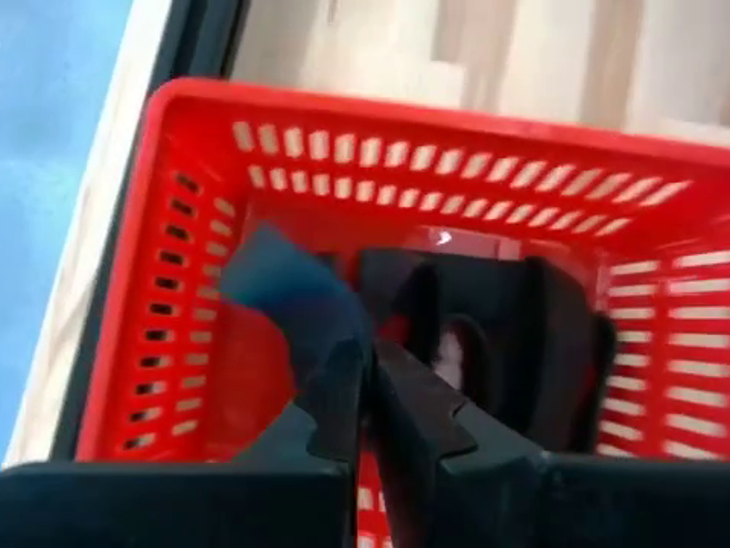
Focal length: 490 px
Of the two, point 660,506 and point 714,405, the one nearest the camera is point 660,506.
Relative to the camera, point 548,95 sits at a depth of 17.4 cm.
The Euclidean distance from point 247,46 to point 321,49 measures 2.7 cm.
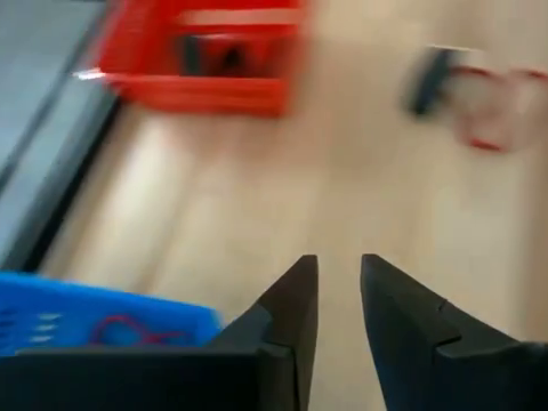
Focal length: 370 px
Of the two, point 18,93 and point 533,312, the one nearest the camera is point 533,312.
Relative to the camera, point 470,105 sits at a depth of 24.7 cm.
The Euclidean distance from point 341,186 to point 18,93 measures 187.1 cm.
